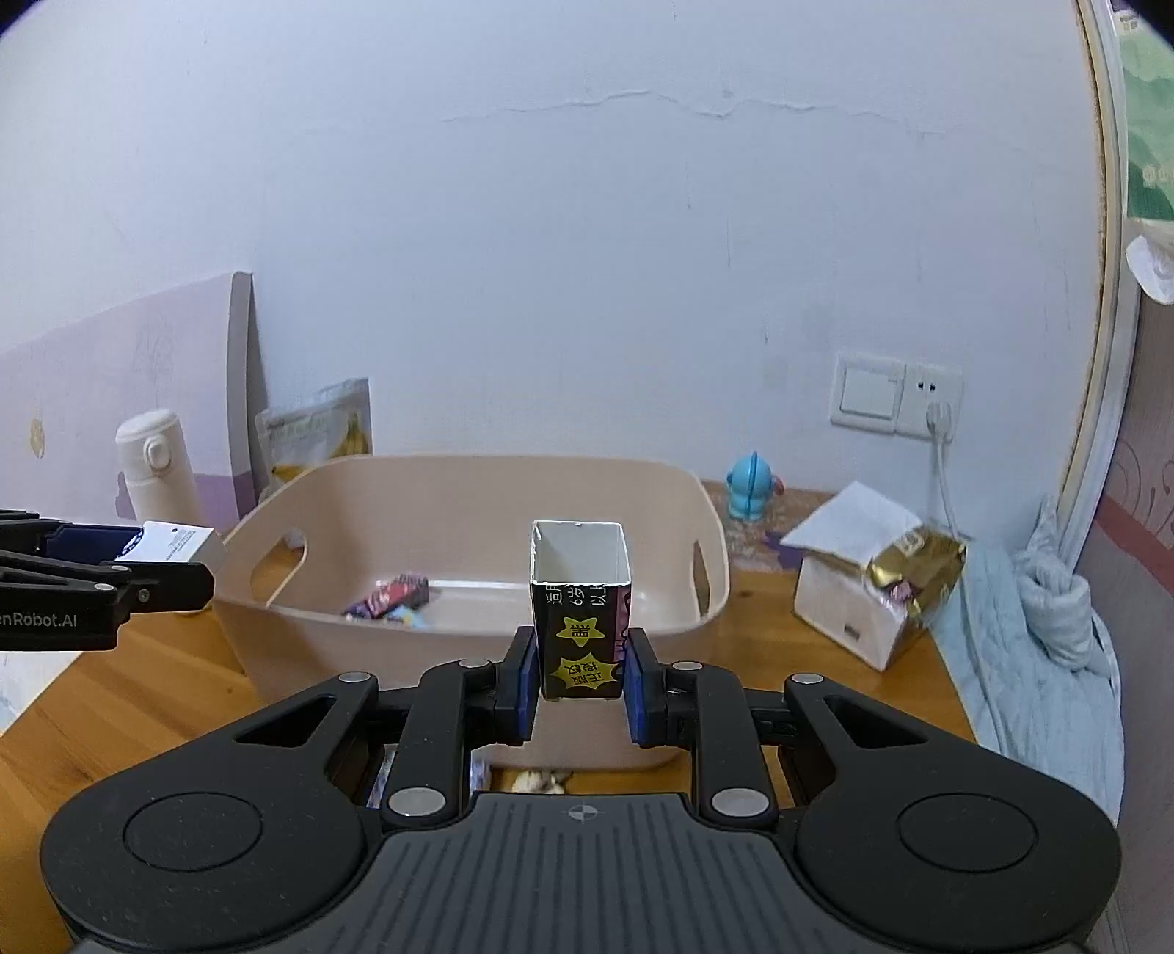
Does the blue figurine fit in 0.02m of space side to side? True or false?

False.

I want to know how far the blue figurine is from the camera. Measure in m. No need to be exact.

0.55

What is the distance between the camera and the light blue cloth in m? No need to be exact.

0.34

